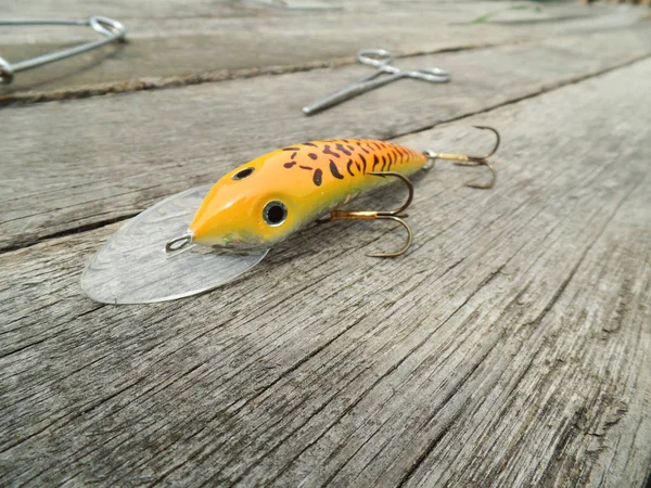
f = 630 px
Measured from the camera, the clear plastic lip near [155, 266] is 6 inches away.
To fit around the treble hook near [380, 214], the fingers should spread 1 inch.
